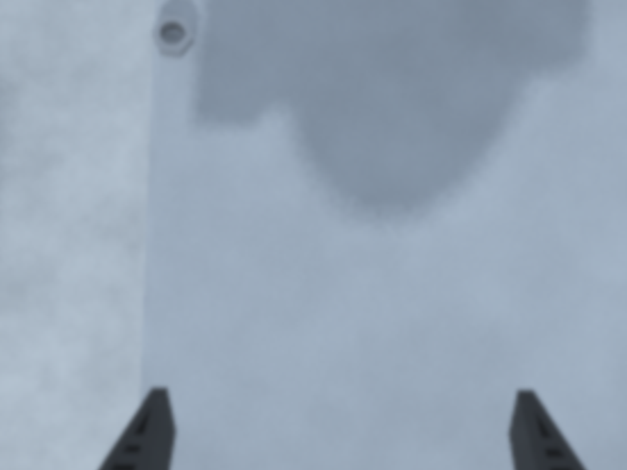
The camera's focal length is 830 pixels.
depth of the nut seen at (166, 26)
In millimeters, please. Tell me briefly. 223 mm.
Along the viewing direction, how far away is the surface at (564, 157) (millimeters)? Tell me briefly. About 230 mm from the camera.
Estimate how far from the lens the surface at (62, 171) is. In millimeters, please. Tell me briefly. Looks like 833 mm.
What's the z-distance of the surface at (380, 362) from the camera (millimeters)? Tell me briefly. 214 mm.
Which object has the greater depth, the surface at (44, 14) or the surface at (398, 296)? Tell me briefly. The surface at (44, 14), it's more distant.
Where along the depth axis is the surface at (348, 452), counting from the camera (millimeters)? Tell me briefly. Estimated at 209 mm.
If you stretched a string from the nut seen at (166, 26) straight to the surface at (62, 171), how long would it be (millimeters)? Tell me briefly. It comes to 646 mm.
